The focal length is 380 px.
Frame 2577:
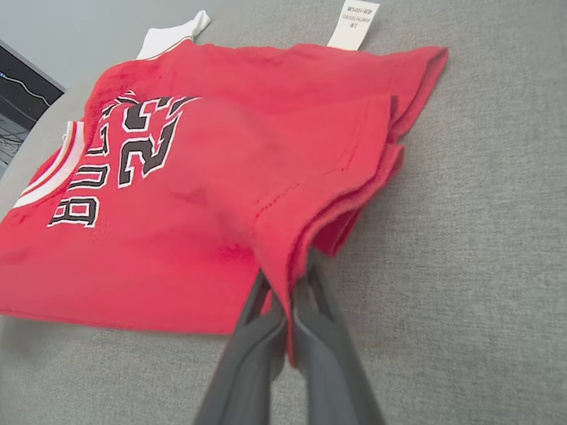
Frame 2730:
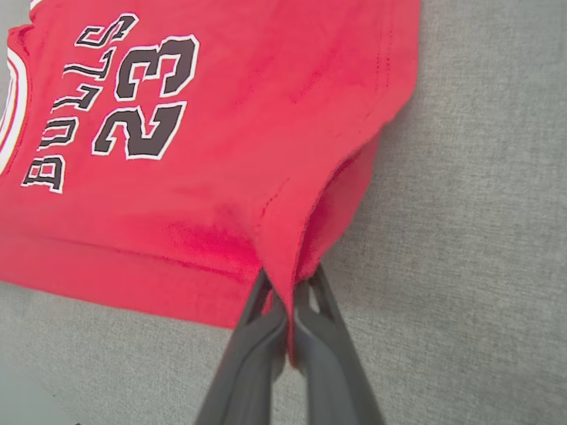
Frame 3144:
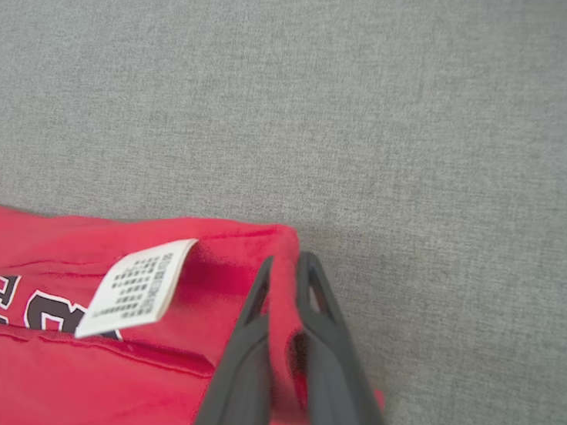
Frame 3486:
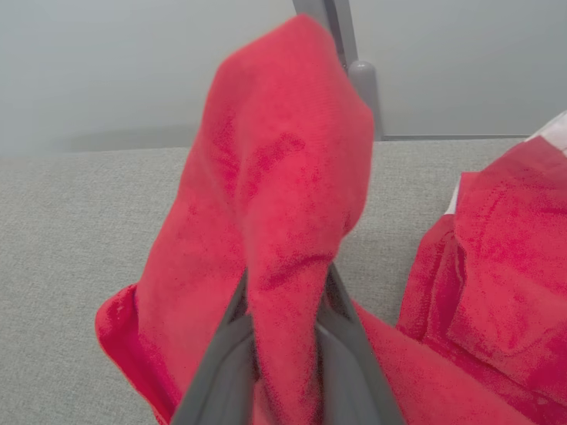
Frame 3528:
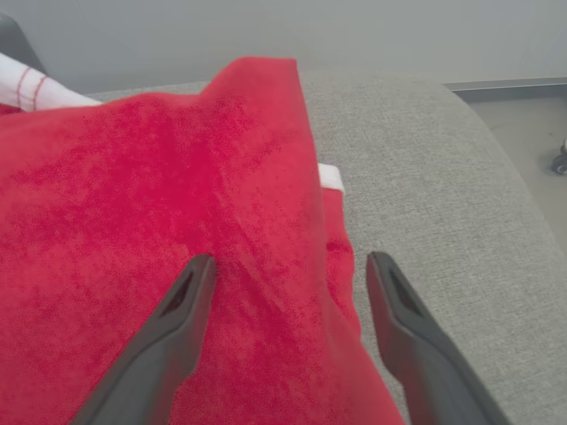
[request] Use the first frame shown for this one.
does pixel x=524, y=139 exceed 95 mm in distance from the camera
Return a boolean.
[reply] true
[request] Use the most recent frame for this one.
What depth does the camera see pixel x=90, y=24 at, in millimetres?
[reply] 447 mm
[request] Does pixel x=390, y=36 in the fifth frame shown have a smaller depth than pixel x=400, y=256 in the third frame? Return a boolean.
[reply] false
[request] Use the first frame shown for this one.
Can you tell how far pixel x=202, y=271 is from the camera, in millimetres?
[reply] 193 mm
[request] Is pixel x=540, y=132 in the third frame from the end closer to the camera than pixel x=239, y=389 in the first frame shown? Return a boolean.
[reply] false
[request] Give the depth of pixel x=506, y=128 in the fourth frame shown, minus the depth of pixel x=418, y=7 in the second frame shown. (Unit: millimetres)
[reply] 446 mm
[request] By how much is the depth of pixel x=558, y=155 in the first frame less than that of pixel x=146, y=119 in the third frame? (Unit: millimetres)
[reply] 57 mm
